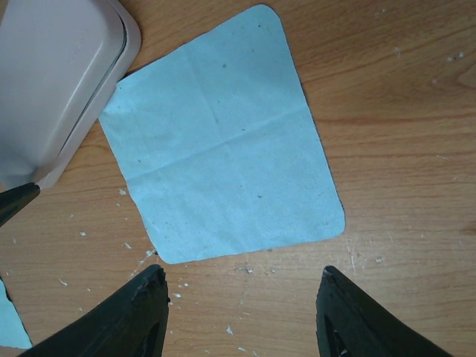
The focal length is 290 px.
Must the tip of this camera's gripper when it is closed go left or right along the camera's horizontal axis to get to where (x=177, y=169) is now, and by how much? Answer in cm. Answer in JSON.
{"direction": "left", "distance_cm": 4.3}

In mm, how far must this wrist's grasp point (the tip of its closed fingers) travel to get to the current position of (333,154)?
91

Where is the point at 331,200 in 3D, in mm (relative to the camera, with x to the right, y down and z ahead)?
(53, 13, 164)

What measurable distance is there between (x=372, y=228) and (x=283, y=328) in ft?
0.319

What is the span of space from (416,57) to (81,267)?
0.969 ft

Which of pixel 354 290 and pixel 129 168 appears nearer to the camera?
pixel 354 290

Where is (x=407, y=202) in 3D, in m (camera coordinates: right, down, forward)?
(0.088, 0.013, 0.150)

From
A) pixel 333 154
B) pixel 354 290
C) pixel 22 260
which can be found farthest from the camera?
pixel 22 260

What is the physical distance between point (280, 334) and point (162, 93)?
0.183 m

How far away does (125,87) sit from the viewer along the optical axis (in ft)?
0.633

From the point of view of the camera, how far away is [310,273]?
182 mm

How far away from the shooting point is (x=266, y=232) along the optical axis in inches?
7.29

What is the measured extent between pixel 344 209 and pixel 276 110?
67 mm

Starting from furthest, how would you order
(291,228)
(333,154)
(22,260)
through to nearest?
1. (22,260)
2. (291,228)
3. (333,154)

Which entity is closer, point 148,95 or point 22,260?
point 148,95

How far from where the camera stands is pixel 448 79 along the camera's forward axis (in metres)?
0.130

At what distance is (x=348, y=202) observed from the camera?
16.1 centimetres

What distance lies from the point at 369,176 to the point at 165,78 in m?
0.133

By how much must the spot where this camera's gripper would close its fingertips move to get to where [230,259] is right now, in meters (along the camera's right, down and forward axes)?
(-0.006, 0.024, 0.106)

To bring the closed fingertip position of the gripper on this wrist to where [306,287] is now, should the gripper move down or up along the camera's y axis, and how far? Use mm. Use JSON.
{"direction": "down", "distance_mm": 38}

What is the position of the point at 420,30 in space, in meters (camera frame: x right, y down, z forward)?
(0.082, -0.065, 0.128)

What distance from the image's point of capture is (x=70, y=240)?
10.24 inches

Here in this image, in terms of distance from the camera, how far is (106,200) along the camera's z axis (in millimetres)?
230

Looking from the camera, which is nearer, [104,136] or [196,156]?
[196,156]

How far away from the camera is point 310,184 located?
0.166m

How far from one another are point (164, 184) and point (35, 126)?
3.60 inches

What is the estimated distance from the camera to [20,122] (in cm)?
19.3
